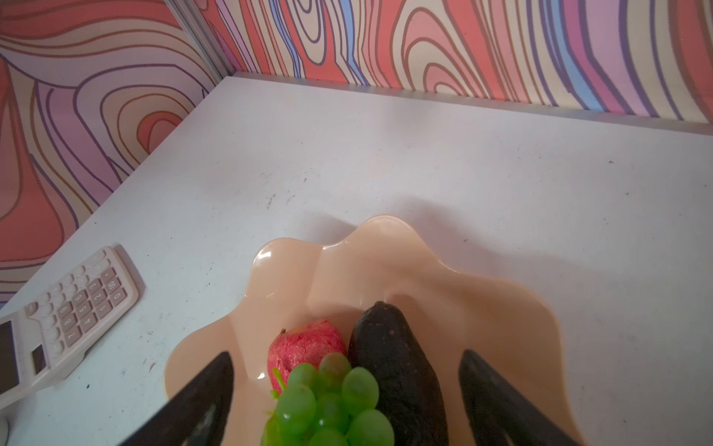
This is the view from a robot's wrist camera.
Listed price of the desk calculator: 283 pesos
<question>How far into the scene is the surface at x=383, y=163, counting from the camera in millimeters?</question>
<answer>304 mm</answer>
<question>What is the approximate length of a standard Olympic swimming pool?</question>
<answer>A standard Olympic swimming pool is 50 metres long.</answer>
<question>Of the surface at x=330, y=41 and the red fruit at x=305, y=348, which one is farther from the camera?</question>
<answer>the surface at x=330, y=41</answer>
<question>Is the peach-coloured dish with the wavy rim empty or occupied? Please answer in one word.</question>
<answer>Occupied</answer>
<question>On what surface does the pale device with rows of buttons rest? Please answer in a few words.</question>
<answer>On the white tabletop</answer>
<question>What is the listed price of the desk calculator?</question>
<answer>The listed price of the desk calculator is 283 pesos.</answer>
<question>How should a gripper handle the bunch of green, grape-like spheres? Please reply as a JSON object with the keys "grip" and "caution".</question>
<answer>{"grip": "gentle, closing slowly around the bunch", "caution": "avoid squeezing hard or pulling individual spheres loose"}</answer>
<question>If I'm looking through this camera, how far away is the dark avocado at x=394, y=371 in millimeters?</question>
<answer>150 mm</answer>
